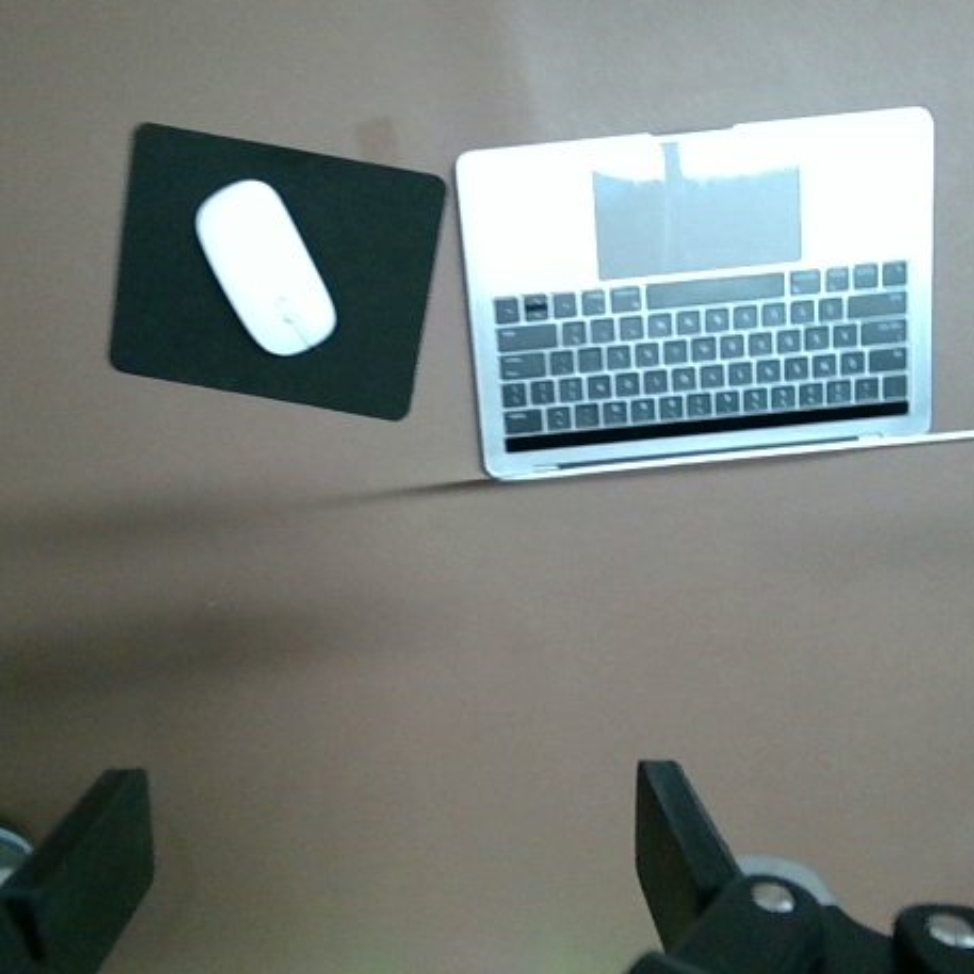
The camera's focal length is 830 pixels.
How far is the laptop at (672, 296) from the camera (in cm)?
54.3
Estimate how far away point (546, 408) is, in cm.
55.3
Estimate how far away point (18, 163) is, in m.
0.534
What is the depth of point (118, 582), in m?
0.585
